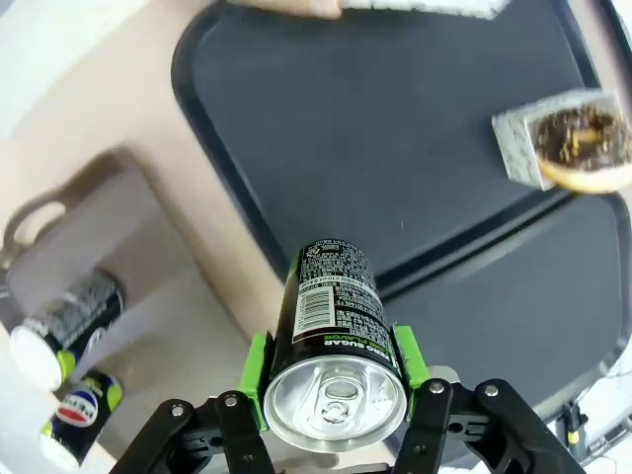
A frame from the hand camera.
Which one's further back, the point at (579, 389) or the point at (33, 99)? The point at (579, 389).
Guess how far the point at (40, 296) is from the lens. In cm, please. 30.7 centimetres.
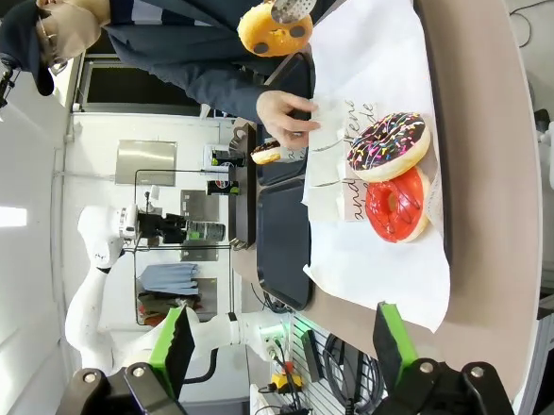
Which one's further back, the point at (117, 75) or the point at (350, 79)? The point at (117, 75).
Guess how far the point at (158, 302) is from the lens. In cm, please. 401.8 centimetres.
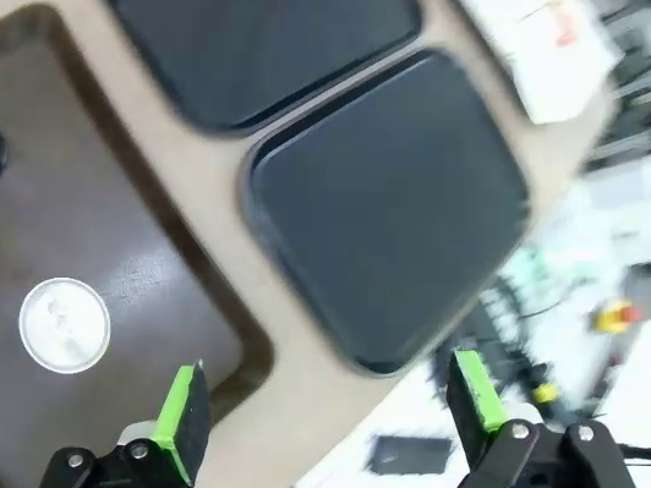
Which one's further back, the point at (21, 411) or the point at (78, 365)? The point at (21, 411).
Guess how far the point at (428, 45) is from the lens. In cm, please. 49.1 centimetres.
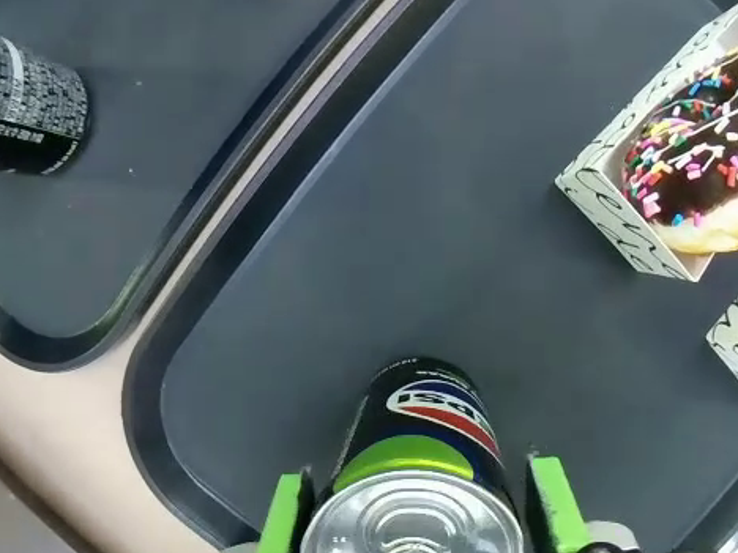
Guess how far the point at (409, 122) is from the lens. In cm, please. 21.9 centimetres.
